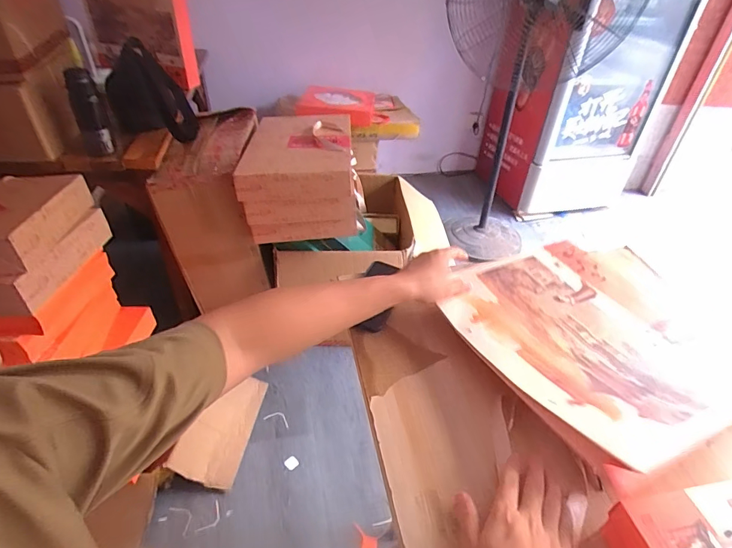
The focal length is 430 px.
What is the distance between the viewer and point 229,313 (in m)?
0.48

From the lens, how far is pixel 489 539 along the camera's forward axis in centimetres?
41.5

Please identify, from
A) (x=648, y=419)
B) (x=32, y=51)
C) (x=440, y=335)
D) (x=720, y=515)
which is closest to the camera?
(x=720, y=515)

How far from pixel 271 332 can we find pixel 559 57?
237.4 centimetres

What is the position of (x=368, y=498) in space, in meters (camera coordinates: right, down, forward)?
(0.006, 0.638, 1.233)

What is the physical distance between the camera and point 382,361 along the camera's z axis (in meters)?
0.65

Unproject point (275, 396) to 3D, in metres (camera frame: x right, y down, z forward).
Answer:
(-0.314, 0.424, 1.499)

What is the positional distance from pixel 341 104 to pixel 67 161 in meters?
1.39

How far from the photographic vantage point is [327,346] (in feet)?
5.57

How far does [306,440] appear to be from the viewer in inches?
53.61

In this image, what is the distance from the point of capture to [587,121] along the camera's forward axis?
2.32 meters

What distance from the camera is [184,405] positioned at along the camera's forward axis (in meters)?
0.40

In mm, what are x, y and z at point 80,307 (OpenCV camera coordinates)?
(-641, 75, 974)

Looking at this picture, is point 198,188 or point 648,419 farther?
point 198,188

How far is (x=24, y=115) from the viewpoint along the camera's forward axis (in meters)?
1.00

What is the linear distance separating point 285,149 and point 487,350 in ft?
3.20

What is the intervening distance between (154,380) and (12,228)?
63.0cm

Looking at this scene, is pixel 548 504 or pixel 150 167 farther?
pixel 150 167

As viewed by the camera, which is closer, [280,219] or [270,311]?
[270,311]

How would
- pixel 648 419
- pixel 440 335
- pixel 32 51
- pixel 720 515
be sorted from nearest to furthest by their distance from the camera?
pixel 720 515 → pixel 648 419 → pixel 440 335 → pixel 32 51

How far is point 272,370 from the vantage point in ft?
5.16

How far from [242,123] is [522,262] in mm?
1112

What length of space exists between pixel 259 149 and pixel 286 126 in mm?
195
